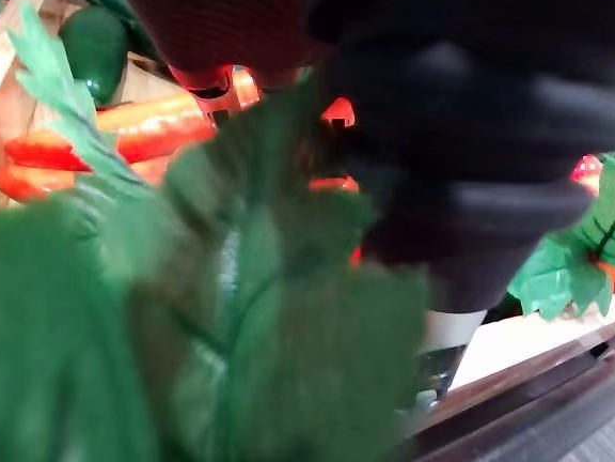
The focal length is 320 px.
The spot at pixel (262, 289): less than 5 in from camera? yes
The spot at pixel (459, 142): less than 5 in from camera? yes
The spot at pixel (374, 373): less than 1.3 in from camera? no
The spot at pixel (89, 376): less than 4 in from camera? yes
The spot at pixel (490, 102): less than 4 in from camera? yes
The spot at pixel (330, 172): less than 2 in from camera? no
